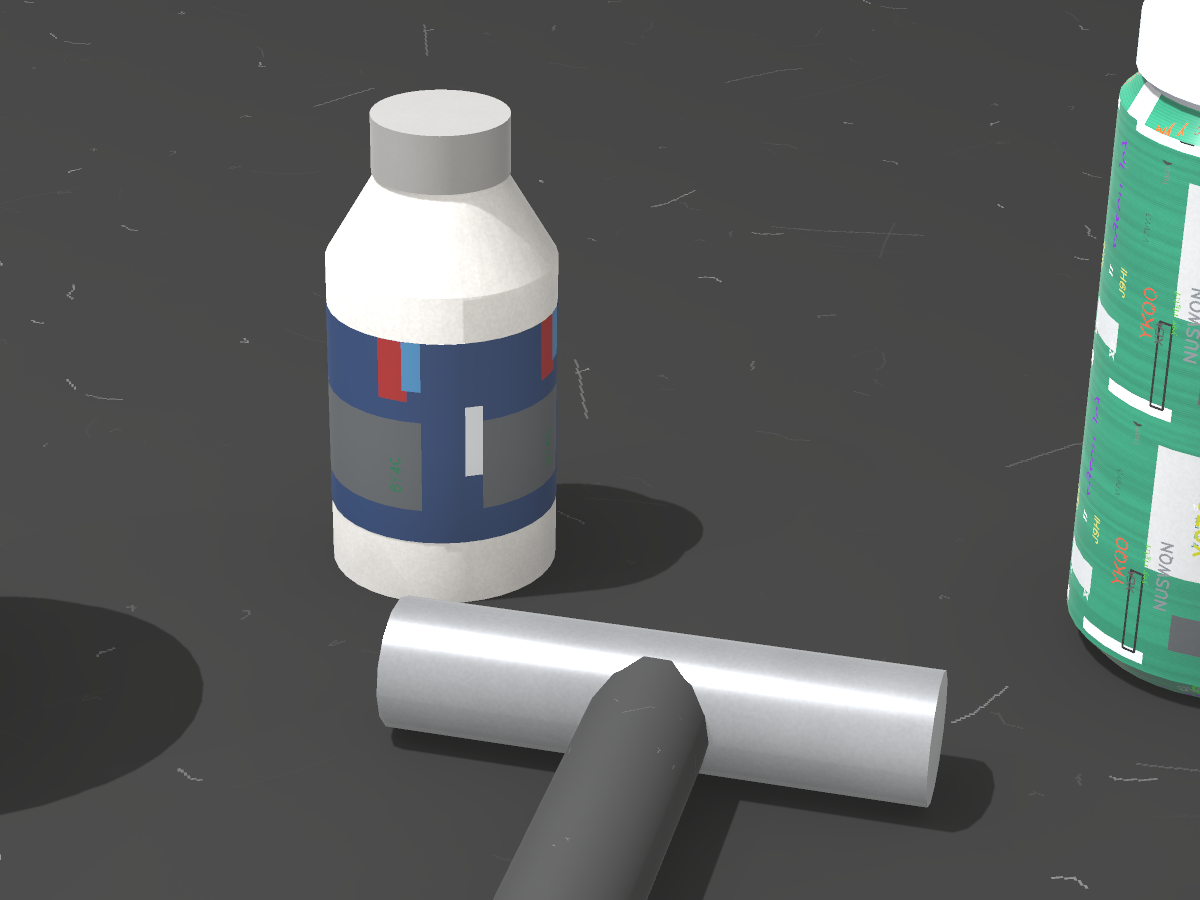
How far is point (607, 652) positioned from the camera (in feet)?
1.76

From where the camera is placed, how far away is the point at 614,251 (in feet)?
2.60

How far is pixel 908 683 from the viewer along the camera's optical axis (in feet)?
1.72

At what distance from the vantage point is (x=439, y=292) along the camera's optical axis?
1.877 ft

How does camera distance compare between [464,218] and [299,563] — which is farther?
[299,563]

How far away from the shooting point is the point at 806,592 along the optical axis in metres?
0.61

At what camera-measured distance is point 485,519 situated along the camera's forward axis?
0.60m

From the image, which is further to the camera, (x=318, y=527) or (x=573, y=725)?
(x=318, y=527)

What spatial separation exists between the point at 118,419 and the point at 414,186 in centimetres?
14.7

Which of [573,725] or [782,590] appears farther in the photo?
[782,590]

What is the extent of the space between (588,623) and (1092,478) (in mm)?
112

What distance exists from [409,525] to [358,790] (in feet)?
0.26

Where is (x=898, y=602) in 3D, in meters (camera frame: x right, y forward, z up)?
(0.066, 0.608, -0.034)

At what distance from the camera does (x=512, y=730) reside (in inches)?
21.29

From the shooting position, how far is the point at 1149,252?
0.54m

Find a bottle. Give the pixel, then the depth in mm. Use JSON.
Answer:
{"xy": [442, 360], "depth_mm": 578}

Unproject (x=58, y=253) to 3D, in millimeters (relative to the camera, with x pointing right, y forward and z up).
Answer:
(-155, 783, 56)

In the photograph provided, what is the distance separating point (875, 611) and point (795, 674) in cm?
7.9
